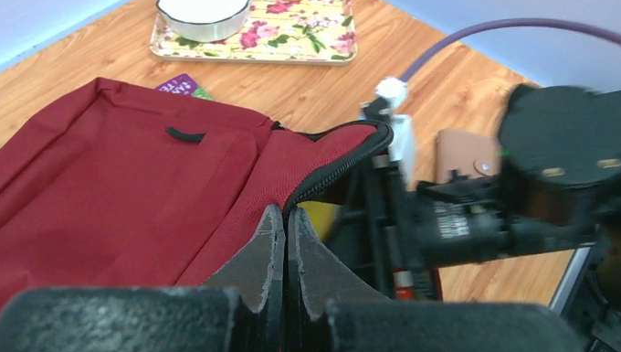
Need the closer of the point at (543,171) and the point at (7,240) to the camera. the point at (543,171)
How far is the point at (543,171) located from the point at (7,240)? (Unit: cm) 40.6 cm
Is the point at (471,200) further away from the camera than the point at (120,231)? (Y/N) N
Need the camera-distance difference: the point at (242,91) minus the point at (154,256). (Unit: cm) 18.5 cm
